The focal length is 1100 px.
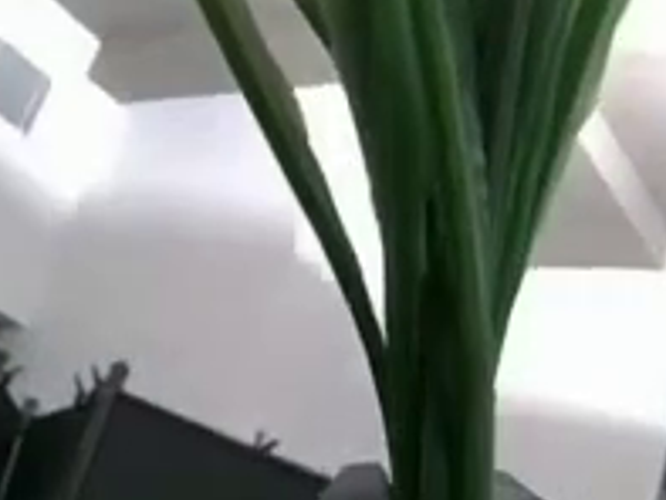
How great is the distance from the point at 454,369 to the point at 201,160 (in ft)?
12.750

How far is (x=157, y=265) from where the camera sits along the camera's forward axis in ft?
12.669

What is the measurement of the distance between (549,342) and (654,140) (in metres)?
0.755

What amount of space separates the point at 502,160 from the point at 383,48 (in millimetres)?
14

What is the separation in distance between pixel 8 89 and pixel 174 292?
3.433ft

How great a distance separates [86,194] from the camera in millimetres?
4326

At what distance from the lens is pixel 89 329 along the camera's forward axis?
3.986m

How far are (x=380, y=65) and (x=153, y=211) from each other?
13.002ft

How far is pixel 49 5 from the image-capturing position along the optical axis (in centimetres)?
426.9

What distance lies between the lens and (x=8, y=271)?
4.037 metres

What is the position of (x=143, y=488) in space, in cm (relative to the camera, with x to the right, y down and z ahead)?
(-42.0, 53.1, 241.3)

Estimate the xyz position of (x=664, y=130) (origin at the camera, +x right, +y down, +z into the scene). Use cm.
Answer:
(96.3, -34.5, 319.8)

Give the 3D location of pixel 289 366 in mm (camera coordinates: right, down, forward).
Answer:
(-130, 352, 3270)

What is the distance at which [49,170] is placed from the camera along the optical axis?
4.182 meters

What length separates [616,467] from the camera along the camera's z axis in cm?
348.6

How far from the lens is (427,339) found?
95mm

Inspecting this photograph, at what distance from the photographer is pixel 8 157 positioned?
4094 millimetres
